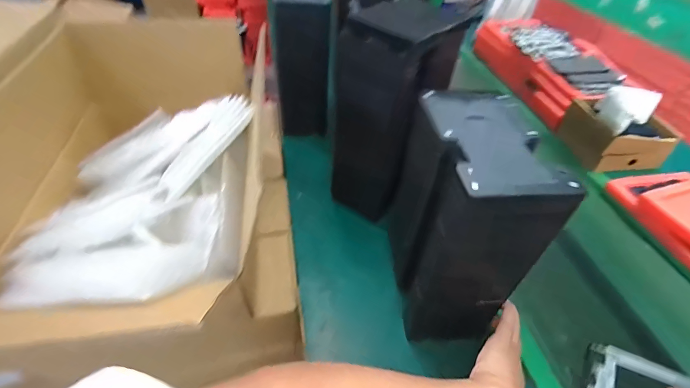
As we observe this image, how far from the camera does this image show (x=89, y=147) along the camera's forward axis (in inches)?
25.89

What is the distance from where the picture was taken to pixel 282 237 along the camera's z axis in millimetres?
670

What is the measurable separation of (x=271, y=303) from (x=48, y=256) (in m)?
0.310

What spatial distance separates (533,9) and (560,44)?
0.341m

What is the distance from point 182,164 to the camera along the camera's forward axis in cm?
52.8

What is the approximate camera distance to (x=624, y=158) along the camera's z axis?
0.812 m

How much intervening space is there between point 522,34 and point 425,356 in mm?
1107

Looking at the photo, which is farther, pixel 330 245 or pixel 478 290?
pixel 330 245

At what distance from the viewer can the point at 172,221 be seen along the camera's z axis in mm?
479

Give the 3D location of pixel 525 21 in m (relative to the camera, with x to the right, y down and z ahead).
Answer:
(0.687, -0.659, 1.305)

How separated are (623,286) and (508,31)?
89.2cm

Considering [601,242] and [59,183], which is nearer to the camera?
[59,183]

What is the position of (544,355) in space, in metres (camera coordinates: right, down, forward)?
(0.300, 0.243, 0.515)

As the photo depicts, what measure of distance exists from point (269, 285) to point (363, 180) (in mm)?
247

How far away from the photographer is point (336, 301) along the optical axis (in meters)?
0.562

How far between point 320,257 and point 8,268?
42.4 centimetres

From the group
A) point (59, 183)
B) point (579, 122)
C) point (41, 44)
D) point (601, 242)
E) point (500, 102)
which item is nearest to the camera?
point (500, 102)

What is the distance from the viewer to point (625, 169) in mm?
831

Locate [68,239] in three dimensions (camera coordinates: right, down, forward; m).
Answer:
(-0.355, 0.059, 0.440)

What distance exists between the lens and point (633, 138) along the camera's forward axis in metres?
0.768

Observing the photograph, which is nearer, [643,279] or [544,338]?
[544,338]

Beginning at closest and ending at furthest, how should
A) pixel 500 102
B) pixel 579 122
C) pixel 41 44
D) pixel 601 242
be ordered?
pixel 500 102 → pixel 41 44 → pixel 601 242 → pixel 579 122

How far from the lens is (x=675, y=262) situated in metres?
0.632
